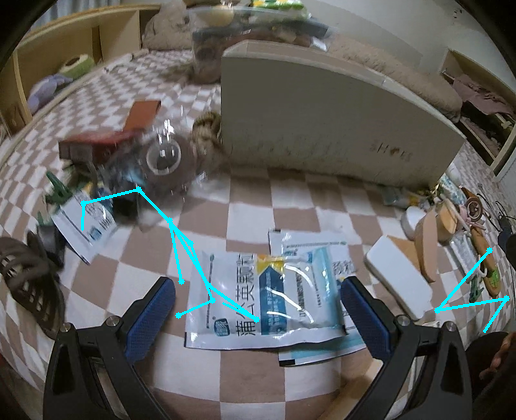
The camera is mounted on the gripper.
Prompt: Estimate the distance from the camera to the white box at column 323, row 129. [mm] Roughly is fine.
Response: 162 mm

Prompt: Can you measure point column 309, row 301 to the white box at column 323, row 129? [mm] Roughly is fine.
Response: 146 mm

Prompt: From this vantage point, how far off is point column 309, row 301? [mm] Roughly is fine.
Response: 112 mm

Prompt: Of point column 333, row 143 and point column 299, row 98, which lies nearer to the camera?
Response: point column 299, row 98

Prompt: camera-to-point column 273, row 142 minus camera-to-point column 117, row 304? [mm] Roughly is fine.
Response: 79 mm

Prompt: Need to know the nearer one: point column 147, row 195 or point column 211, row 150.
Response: point column 147, row 195

